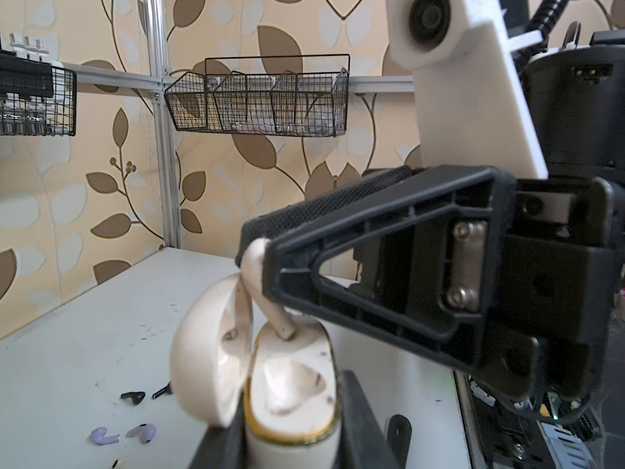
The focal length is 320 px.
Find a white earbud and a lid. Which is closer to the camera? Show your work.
White earbud: at (118, 468), depth ≈ 33.6 cm
Lid: at (210, 347), depth ≈ 7.0 cm
Compare the depths: 7.0 < 33.6
Answer: lid
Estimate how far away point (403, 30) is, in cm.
12.8
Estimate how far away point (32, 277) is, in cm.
59.2
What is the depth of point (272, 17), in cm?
72.6
